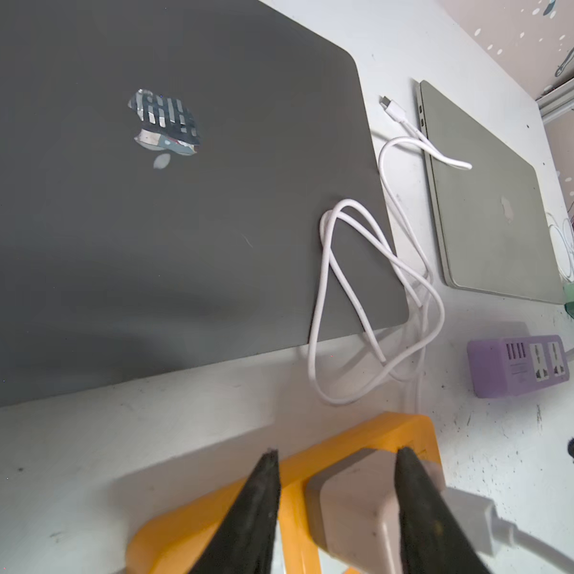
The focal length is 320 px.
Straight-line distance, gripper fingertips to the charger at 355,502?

0.036 m from the fingertips.

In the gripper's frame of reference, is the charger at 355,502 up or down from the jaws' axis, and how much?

Move the gripper 0.034 m down.

